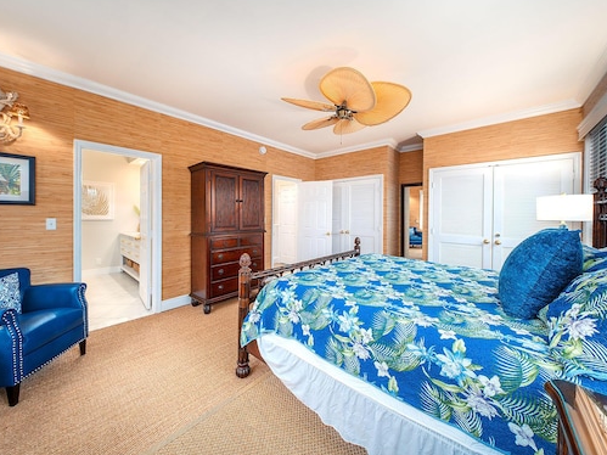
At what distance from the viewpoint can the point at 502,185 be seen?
11.7 feet

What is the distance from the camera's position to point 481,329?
1.18 meters

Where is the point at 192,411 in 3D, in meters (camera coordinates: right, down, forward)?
(-0.74, 1.21, 1.68)

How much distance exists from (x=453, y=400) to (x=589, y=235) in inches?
135

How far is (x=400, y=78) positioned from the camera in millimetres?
2520

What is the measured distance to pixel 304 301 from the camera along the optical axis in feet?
5.42

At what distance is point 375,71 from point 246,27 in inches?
49.9

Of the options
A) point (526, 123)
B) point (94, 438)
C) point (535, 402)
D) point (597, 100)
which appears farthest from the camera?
point (526, 123)

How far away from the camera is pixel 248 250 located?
3.69 metres

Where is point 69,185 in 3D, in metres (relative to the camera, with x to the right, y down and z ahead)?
(-2.46, -0.45, 2.50)

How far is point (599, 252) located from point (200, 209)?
11.8 feet

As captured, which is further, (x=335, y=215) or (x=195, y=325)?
(x=335, y=215)

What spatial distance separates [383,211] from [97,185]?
5.75m

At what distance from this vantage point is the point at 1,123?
2.11 meters

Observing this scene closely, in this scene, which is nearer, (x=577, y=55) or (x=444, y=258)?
(x=577, y=55)

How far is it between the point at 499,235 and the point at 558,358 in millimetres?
3302

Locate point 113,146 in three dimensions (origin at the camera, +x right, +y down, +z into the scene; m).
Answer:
(-2.23, -0.96, 2.79)

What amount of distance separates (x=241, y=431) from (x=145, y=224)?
8.87 ft

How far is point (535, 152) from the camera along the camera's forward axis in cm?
333

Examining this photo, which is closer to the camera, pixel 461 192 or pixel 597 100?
pixel 597 100

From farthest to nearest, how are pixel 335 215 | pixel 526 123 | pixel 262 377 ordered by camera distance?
pixel 335 215 > pixel 526 123 > pixel 262 377

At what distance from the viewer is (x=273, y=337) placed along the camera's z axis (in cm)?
181

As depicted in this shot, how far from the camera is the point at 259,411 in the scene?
1.69 m
